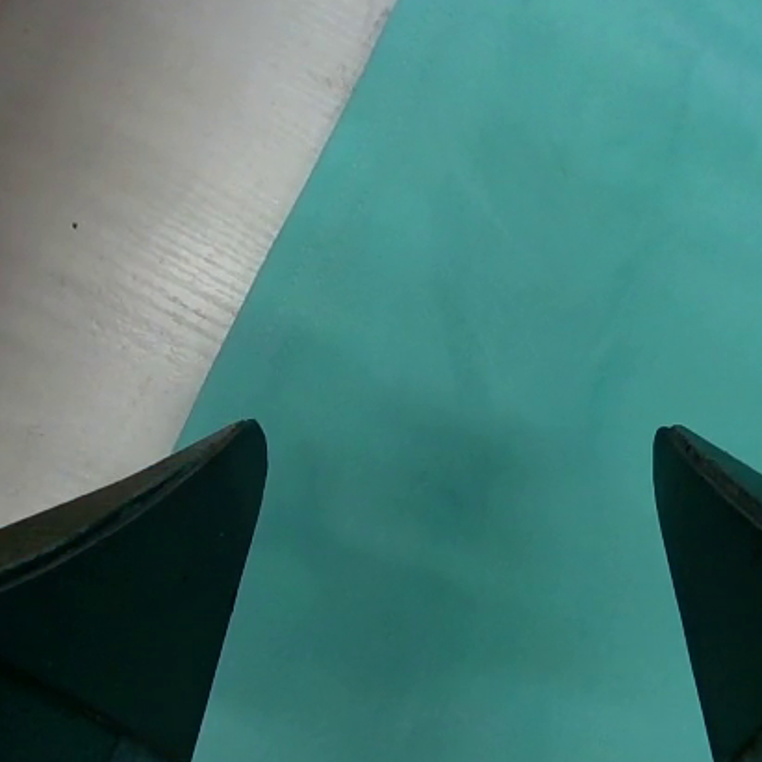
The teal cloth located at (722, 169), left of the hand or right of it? Right
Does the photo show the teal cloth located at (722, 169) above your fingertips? Yes
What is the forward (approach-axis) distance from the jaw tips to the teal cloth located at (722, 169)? Roughly 134 millimeters
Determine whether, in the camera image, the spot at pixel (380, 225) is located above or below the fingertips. Above
